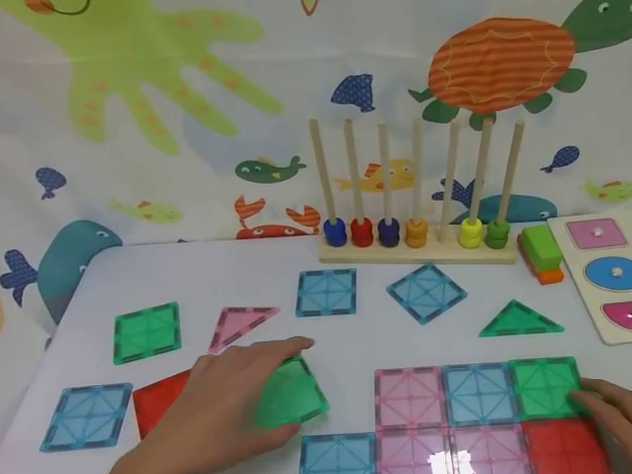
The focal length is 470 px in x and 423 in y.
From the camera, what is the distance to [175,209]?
66.3cm

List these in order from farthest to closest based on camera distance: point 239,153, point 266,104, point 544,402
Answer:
point 239,153
point 266,104
point 544,402

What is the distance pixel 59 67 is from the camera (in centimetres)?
50.7

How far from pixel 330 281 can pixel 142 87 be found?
30.9 cm

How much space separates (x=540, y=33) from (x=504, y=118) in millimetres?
104

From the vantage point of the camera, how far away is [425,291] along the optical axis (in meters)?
0.577

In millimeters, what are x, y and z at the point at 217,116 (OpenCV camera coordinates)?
(-100, -140, 538)

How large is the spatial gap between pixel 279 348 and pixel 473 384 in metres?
0.216

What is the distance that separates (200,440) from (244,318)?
0.236 meters

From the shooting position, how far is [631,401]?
390 millimetres

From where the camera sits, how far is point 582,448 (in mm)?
403

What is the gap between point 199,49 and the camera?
0.476m

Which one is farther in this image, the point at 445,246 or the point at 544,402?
the point at 445,246

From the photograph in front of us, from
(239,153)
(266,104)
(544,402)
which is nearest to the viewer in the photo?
(544,402)

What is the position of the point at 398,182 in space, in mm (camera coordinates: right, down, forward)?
(102, -74, 576)

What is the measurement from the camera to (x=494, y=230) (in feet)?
1.888

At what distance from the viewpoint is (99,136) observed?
1.890 feet

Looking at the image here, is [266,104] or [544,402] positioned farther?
[266,104]

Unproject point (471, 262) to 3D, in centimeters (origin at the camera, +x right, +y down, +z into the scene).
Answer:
(20.7, 3.6, 60.1)

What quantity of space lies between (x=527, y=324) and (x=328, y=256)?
0.912 feet

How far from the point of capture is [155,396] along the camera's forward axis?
0.545 metres

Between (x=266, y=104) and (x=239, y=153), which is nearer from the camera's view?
(x=266, y=104)

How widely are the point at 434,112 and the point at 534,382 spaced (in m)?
0.345
